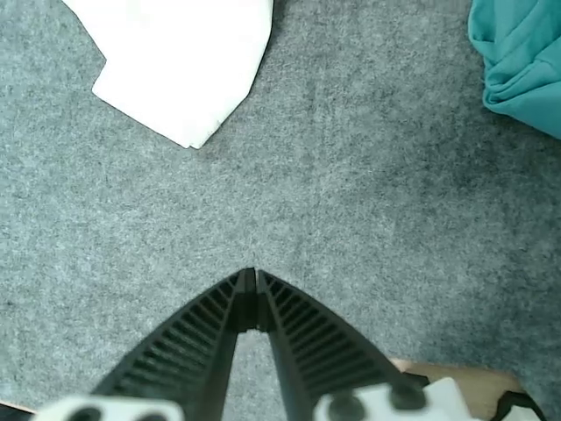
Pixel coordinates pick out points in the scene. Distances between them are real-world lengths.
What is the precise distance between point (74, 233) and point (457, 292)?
250 millimetres

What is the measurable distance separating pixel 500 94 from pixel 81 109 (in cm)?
25.6

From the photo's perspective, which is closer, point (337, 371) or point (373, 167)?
point (337, 371)

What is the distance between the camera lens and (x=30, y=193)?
286mm

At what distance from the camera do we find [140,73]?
0.814 feet

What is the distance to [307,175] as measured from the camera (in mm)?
237

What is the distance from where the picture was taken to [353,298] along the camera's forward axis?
232mm

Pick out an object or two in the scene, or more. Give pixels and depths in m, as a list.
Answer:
- white shirt (183, 62): 0.240 m

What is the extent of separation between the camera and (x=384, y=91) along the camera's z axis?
224 mm

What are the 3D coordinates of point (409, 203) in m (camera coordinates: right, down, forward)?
(0.074, -0.005, 0.223)

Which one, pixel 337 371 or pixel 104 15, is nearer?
pixel 337 371

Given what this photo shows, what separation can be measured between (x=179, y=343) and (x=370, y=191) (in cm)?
15.8

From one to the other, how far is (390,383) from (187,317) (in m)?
0.055

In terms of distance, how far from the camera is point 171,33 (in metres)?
0.238

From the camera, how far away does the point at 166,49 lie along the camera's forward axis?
0.789ft

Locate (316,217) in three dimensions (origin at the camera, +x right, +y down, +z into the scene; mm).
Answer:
(23, 3, 236)

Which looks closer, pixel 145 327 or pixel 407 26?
pixel 407 26

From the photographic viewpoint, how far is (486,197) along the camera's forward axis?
0.214 meters
